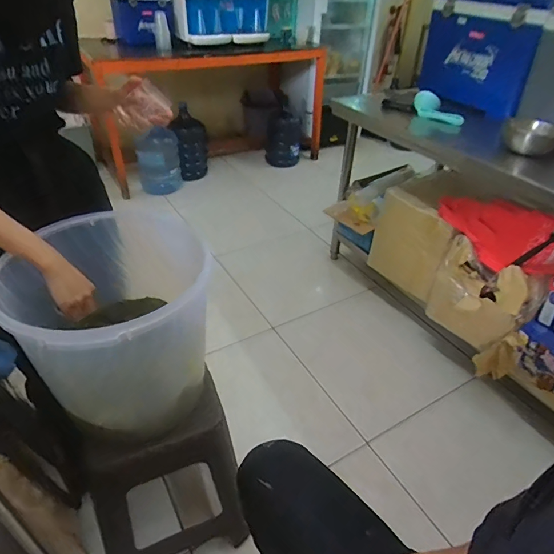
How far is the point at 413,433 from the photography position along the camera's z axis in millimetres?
1297

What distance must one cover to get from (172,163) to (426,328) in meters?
1.948

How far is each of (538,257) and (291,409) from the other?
91.4cm

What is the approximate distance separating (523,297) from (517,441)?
496 mm

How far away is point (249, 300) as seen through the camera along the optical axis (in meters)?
1.912

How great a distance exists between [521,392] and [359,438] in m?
0.574

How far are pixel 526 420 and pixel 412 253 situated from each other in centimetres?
66.8

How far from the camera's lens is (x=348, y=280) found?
2.044 meters

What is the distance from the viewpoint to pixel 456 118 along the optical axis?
139.6cm

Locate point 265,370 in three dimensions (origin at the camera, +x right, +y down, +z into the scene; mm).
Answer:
(-42, 334, 1456)

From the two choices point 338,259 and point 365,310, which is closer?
point 365,310

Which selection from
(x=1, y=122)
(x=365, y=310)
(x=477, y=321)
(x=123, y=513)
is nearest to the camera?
(x=1, y=122)

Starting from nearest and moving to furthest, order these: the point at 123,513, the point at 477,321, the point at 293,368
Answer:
the point at 123,513 < the point at 477,321 < the point at 293,368

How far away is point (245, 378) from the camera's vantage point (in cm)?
140.0

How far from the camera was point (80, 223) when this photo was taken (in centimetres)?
79.0

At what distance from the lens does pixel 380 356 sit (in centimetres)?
166.1

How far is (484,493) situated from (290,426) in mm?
595

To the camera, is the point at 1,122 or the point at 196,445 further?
the point at 196,445

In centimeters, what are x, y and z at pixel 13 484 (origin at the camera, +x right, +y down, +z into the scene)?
(-45.2, 35.6, 69.7)

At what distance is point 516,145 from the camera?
1.206 meters

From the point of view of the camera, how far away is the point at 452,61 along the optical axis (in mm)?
1814

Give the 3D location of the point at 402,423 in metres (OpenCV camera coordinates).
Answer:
(0.410, 0.477, 1.323)

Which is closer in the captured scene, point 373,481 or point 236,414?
point 373,481
